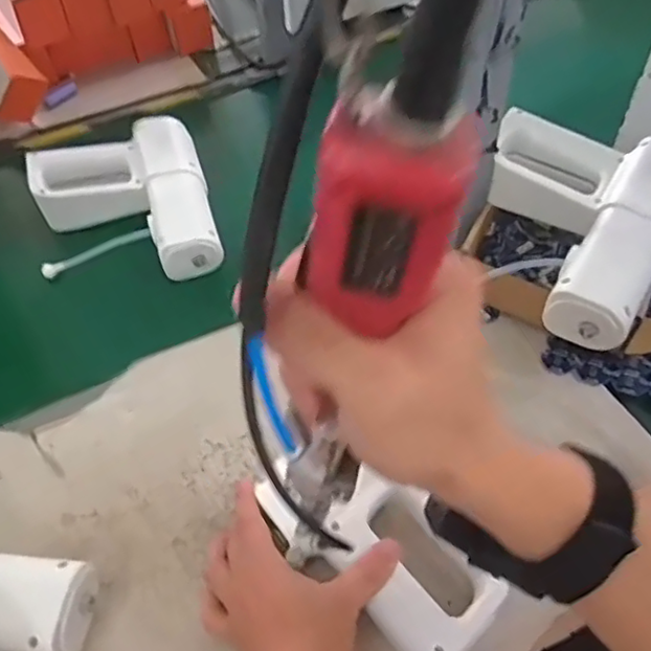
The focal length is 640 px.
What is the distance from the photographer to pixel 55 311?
2.813 feet

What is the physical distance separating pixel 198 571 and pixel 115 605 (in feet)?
0.209

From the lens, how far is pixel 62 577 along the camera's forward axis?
1.410 feet

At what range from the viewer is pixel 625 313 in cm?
47.9

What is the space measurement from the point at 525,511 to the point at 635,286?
310mm

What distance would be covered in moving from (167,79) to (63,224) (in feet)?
0.963

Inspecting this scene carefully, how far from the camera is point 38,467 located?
0.523 m

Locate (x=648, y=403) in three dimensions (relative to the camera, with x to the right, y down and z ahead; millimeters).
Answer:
(275, 67, 544)

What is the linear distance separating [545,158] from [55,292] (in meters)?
0.633

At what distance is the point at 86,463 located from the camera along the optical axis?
526mm

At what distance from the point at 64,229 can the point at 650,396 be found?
62.0 centimetres

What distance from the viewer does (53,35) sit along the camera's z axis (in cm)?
85.1

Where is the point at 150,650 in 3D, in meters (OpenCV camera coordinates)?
(-0.121, 0.224, 0.437)

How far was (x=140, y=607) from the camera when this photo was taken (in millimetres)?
457

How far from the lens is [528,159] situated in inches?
23.86

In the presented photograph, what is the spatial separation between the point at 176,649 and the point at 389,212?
1.262 feet

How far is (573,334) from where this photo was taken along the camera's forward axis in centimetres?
50.4

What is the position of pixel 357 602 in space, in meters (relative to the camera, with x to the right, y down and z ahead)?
(0.021, 0.178, 0.408)
